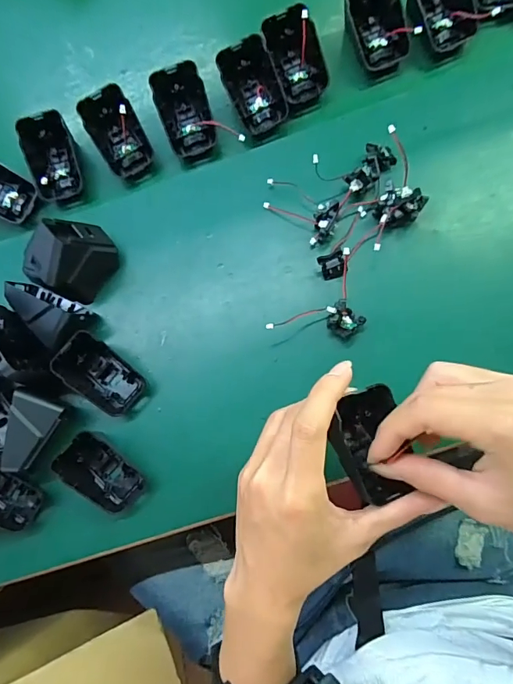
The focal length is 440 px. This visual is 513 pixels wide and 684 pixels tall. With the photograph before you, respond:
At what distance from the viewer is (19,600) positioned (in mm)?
635

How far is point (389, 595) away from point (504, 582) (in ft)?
0.384

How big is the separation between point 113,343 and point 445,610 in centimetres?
39.6

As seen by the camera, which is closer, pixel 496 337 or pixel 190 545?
pixel 496 337

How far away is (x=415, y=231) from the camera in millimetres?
380

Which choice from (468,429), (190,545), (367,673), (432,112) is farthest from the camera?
(190,545)

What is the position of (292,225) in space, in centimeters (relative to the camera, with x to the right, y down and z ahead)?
(3.1, -10.0, 38.9)

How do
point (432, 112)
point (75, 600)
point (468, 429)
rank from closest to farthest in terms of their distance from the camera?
1. point (468, 429)
2. point (432, 112)
3. point (75, 600)

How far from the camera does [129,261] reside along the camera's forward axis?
398 millimetres

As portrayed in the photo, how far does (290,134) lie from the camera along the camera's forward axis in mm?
413

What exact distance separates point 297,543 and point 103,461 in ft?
0.639

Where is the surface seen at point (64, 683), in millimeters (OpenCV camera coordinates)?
(-161, 286, 340)

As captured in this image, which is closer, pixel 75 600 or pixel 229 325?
pixel 229 325

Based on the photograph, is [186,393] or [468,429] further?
[186,393]

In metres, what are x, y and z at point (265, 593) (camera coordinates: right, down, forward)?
(0.005, 0.152, 0.251)

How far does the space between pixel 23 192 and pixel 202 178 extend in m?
0.166

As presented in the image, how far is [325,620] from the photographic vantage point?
0.416 metres

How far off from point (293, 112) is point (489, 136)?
6.66 inches

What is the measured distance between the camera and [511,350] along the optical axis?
361 millimetres

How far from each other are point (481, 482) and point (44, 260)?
336 mm

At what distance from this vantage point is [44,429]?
34.4 cm

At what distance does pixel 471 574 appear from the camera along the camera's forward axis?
41.3 centimetres

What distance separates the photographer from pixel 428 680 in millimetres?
328
